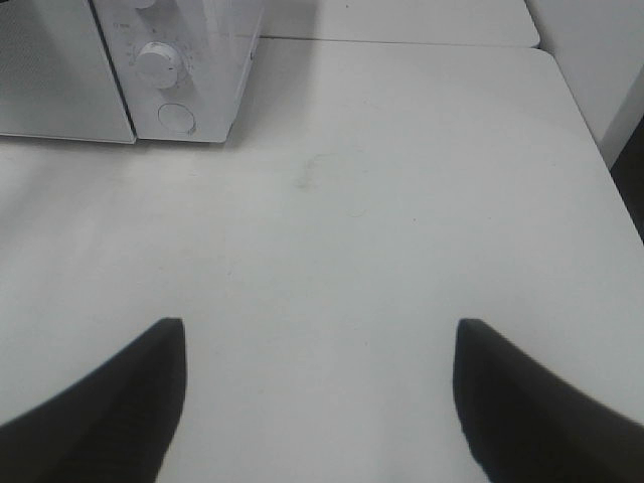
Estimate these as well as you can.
Hey, the place where the round button at x=175, y=116 is: how would the microwave at x=115, y=70 have to move to get there, in the camera's left/right, up/down and forward/back?
Right: 4.6 cm, down: 3.5 cm and forward: 3.1 cm
Give the horizontal direction the dial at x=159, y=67 has to move in to be centred in the image.
Right
With the gripper camera view in mind, would the round button be narrower than 2 cm? Return a boolean.
False
